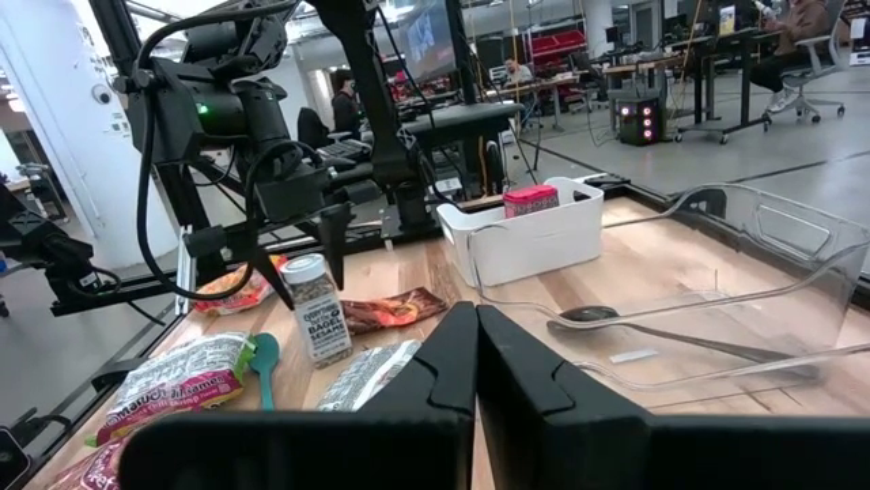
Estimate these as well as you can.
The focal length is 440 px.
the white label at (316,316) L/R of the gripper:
left
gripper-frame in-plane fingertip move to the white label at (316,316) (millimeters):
left by 127, then down by 157
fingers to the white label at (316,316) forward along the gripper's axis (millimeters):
281
